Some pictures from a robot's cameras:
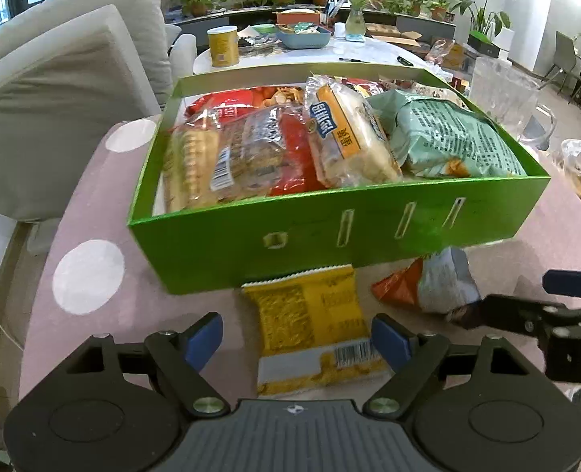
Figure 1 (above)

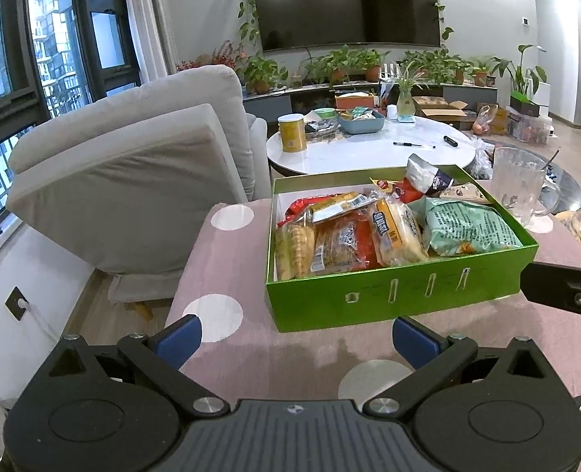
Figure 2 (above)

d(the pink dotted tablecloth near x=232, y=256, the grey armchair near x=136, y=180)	27 centimeters
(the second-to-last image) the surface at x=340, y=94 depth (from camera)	17 centimeters
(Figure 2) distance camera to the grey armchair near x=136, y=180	50 centimeters
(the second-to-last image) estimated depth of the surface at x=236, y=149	16 centimeters
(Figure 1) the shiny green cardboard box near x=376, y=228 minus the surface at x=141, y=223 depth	3 centimeters
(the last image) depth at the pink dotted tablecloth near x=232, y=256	39 centimeters
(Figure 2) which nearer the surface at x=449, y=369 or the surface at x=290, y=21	the surface at x=449, y=369
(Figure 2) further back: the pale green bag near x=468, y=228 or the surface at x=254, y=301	the surface at x=254, y=301
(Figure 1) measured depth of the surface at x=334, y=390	14 centimeters
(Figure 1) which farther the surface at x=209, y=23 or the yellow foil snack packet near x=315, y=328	the surface at x=209, y=23
